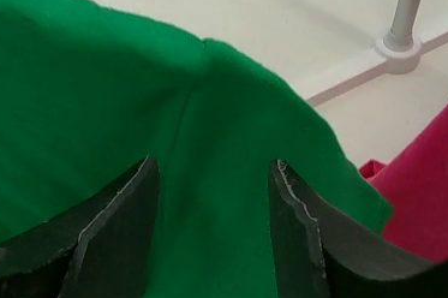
Q1. How much more must the gripper move forward for its fingers to be level with the t-shirt @ [30, 91]?
A1. 2.3 cm

Q2. Lateral offset direction of the t-shirt @ [30, 91] relative to the TCP: left or right?
A2. left

